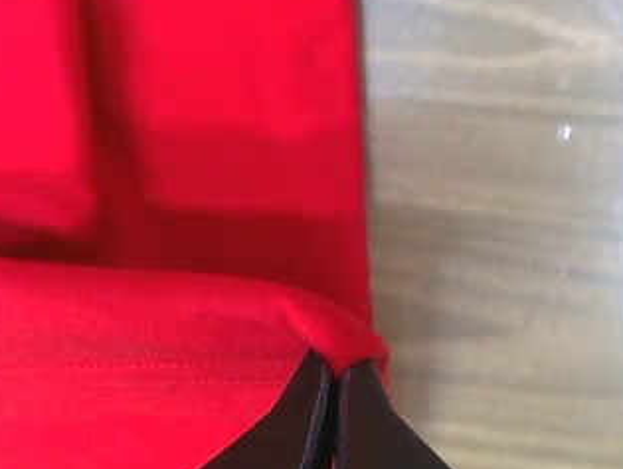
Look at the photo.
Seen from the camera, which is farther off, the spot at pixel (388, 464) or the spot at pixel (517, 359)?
The spot at pixel (517, 359).
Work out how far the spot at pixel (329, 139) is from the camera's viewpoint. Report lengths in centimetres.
18.4 cm.
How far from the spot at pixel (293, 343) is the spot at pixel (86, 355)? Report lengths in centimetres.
5.3 cm.
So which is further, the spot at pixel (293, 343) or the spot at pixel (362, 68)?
The spot at pixel (362, 68).
